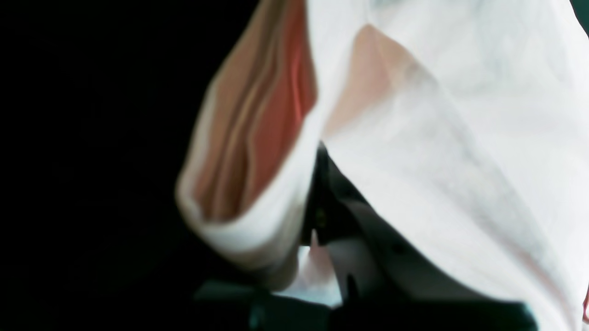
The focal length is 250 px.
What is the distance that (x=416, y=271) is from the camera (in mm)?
56

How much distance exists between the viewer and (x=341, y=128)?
0.459 ft

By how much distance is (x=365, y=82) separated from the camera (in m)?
0.144

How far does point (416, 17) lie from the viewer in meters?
0.156

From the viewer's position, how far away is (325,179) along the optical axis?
9.2cm

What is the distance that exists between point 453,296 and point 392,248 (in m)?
0.016

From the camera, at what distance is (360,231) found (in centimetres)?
6.8

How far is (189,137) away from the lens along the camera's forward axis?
0.114 meters

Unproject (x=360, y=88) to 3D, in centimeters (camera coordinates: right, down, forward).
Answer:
(3.5, -4.5, 14.3)

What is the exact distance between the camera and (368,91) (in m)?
0.144

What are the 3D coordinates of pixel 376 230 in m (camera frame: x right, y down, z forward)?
(0.021, 0.017, 0.069)

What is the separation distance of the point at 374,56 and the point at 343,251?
11.7cm

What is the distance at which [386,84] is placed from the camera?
0.148m

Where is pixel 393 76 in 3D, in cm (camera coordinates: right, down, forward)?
(5.7, -5.5, 15.0)
